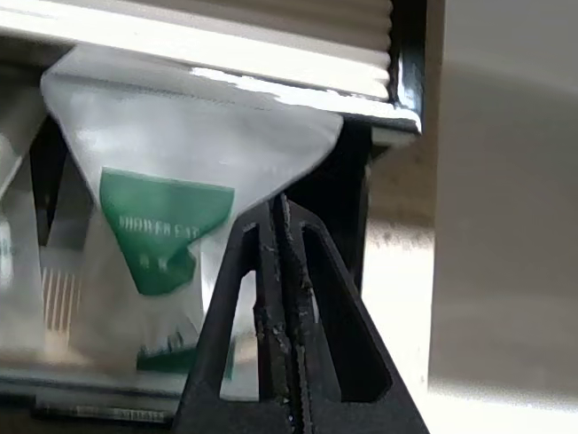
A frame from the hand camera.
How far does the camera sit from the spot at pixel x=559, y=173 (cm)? 40.4 cm
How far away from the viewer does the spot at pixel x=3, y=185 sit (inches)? 5.9 in
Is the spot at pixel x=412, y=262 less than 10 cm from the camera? no
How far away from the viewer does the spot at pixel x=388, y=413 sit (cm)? 8.1 cm
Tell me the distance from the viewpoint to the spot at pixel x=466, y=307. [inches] 14.5 in
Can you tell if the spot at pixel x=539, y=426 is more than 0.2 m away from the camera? yes
